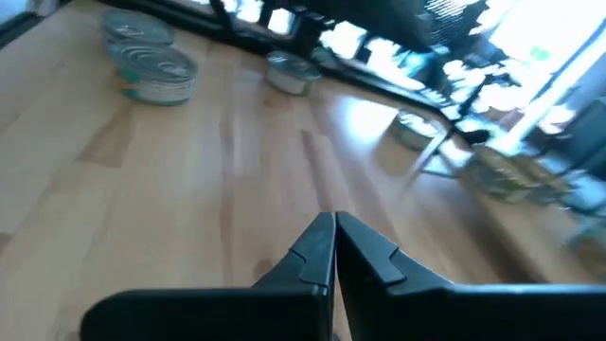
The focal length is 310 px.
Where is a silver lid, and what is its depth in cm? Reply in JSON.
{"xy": [282, 61], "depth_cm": 50.1}
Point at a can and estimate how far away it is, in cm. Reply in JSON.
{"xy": [294, 75], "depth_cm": 47.8}
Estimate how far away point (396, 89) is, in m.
0.692
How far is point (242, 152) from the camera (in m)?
0.332
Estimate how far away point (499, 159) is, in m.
0.412
